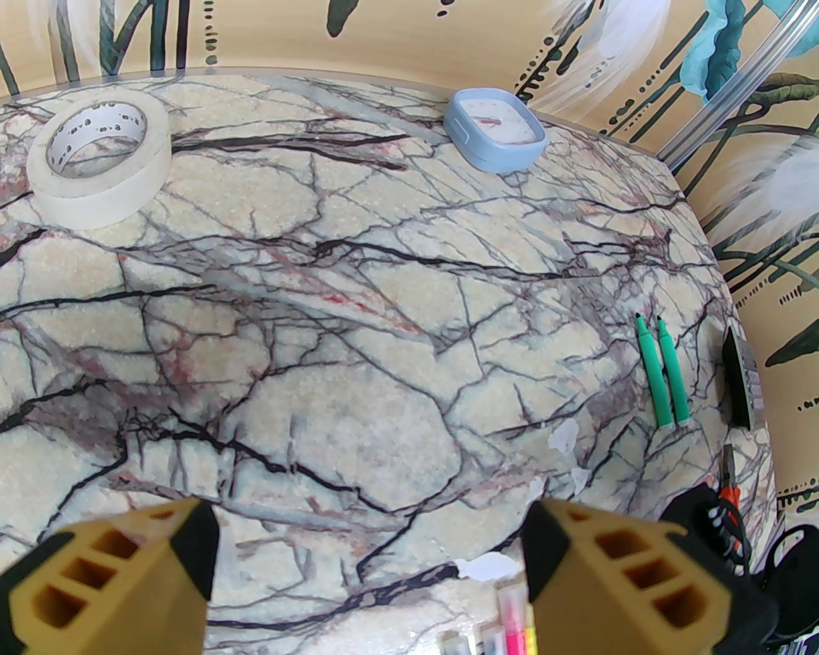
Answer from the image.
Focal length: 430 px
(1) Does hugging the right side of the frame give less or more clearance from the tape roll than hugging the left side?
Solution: More
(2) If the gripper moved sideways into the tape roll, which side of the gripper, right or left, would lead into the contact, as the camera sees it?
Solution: Left
